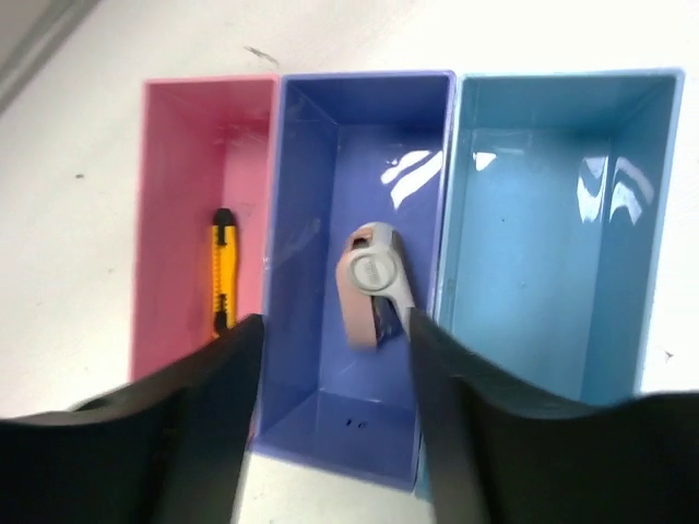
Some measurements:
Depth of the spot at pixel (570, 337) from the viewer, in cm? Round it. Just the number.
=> 22
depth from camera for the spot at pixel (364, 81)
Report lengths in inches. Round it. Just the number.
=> 7
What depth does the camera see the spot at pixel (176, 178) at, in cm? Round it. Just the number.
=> 23
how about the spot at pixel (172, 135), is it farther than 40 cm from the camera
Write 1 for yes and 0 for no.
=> 0
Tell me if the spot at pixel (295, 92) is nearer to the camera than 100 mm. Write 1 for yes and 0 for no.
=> 0
